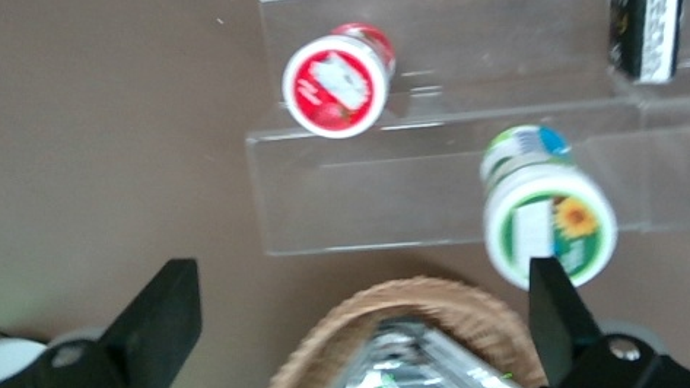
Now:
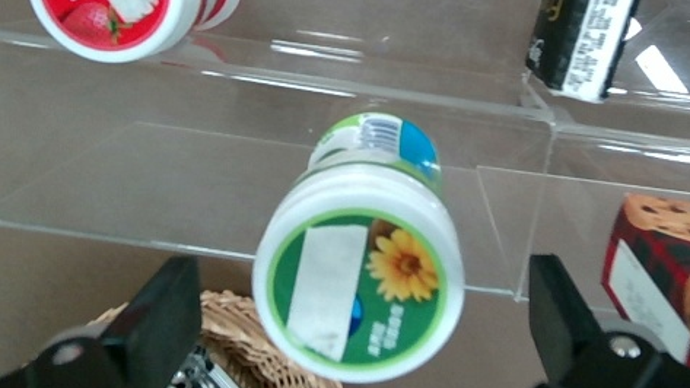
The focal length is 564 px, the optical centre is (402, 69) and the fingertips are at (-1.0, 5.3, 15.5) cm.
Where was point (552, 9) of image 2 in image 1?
[620, 24]
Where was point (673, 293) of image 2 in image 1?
out of view
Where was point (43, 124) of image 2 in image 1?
[302, 185]
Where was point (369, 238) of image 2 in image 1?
[549, 207]
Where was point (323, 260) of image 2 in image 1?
[526, 225]
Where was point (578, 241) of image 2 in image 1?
[680, 180]
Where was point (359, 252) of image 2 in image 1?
[545, 216]
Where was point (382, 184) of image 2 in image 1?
[547, 174]
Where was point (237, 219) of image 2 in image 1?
[439, 218]
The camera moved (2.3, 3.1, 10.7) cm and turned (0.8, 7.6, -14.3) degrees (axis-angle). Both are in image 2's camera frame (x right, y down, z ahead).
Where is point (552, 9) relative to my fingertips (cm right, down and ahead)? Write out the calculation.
Same point in image 1: (620, 24)
Lens distortion: small
Corrected for the turn = (620, 24) rotated by (-0.8, -7.6, 14.3) degrees = (542, 77)
Disparity in y = 77 - 9 = 68 px
Pixels from centre = 77 - 69 = 8 px
Depth = (focal length · move down - pixels from centre · move ahead) / disparity = (564 · 3.1 - 8 · 10.7) / 68 = (1748.4 - 85.6) / 68 = 1662.8 / 68 = 24.5 cm
Right of the camera = (x - centre x) · depth / focal length = (552 - 402) · 24.5 / 564 = 6.5 cm
Down from the camera = (y - centre y) · depth / focal length = (9 - 69) · 24.5 / 564 = -2.6 cm
Offset = (right, down, depth) - fingertips = (6.5, -2.6, 24.5) - (-1.0, 5.3, 15.5) = (7.5, -7.9, 9.0) cm
If I closed now, would that point be between the fingertips? no
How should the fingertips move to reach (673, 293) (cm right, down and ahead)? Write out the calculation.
Same point in image 1: out of view, so can't triangulate
Depth by eye ≈ 17.2 cm
Right of the camera ≈ 8.4 cm
Down from the camera ≈ 6.9 cm
Offset = (right, down, depth) - fingertips = (8.4, 6.9, 17.2) - (-1.0, 5.3, 15.5) = (9.4, 1.6, 1.7) cm
If I closed now, would that point be between the fingertips? no
